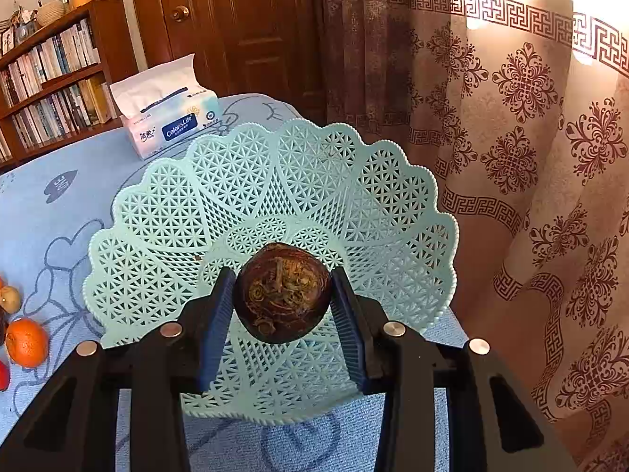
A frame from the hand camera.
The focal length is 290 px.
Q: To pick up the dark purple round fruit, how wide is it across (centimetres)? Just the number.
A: 3.7
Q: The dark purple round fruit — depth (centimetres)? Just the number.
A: 10.3
